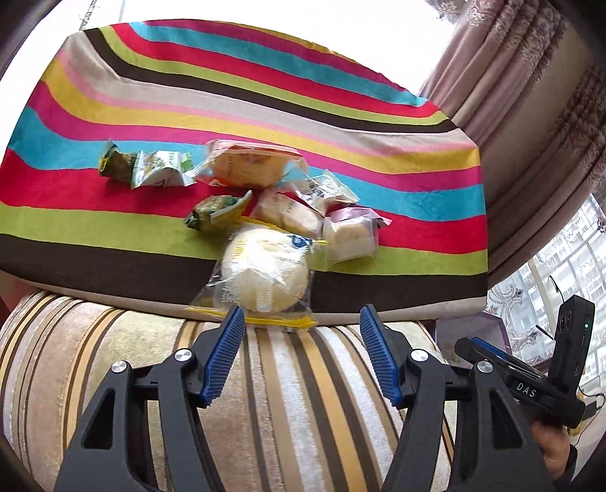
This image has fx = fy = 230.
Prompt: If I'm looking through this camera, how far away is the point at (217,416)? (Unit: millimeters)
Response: 96 millimeters.

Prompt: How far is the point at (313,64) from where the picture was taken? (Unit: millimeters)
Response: 449 millimeters.

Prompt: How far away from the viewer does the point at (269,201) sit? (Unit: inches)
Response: 9.1 inches.

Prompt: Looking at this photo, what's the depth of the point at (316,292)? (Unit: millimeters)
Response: 216 millimeters.

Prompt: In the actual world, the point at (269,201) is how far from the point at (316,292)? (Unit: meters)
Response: 0.102 meters.

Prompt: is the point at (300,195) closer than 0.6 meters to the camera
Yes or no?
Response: Yes.

